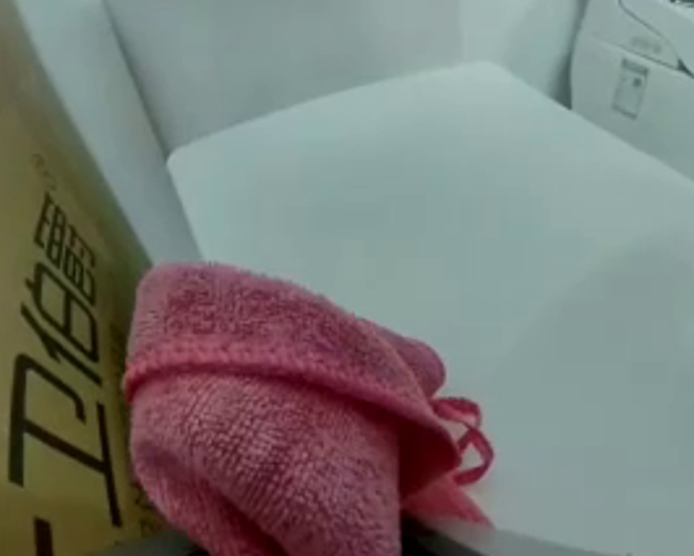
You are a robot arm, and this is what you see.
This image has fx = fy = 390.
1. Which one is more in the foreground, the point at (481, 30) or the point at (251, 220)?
The point at (251, 220) is nearer the lens.
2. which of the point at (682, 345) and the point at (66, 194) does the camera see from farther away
Probably the point at (66, 194).
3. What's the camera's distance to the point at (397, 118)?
About 32.8 cm from the camera.
